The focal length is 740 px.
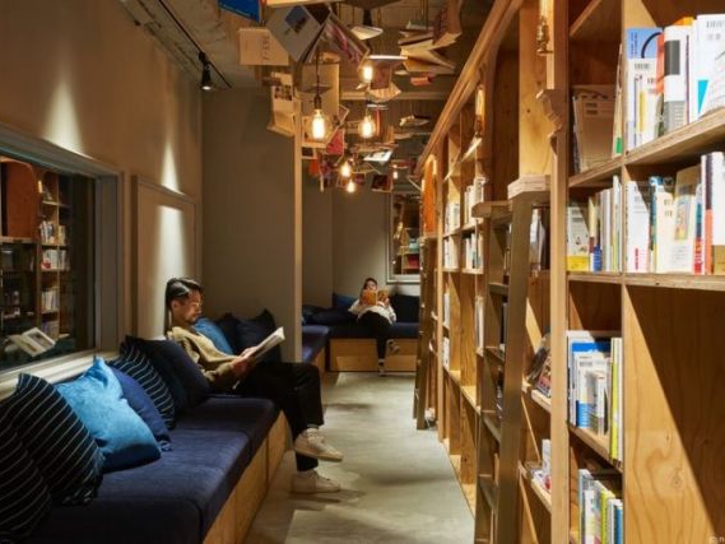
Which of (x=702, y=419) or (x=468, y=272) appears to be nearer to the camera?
(x=702, y=419)

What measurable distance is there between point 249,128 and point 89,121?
2.44m

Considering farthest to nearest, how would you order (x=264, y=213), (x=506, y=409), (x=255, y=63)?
(x=264, y=213) → (x=255, y=63) → (x=506, y=409)

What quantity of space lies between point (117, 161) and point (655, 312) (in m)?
3.12

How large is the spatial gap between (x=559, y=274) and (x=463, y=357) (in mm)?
2688

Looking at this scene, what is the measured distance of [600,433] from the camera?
203cm

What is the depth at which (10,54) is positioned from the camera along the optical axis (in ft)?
9.16

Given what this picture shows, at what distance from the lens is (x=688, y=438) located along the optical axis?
5.83ft

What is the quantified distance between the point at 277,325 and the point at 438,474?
73.1 inches

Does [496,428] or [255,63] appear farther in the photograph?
[255,63]

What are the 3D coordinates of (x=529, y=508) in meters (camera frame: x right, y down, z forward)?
(0.66, 0.94, 2.94)

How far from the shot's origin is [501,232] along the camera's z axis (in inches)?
134

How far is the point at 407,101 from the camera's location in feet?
26.2

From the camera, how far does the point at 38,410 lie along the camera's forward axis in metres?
2.58

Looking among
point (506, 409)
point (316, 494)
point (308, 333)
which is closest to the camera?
point (506, 409)

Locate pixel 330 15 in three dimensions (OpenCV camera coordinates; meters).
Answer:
(-0.13, -1.03, 2.97)

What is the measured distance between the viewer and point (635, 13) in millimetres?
1774

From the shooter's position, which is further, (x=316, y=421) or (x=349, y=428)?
(x=349, y=428)

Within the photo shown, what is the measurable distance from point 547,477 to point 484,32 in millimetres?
2163

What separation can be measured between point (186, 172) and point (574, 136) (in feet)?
12.6

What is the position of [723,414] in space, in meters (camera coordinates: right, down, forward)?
(0.87, 0.34, 1.79)

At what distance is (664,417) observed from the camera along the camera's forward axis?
5.83ft

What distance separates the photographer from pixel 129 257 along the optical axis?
14.1 feet
